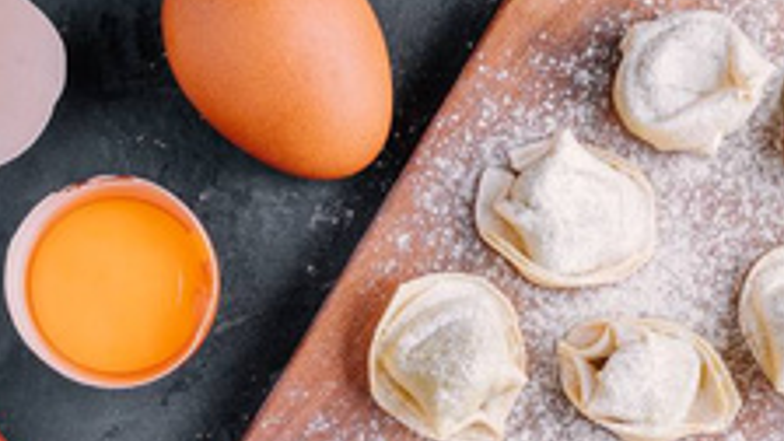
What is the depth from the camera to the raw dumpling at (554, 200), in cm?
47.6
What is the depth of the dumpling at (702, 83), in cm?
47.6
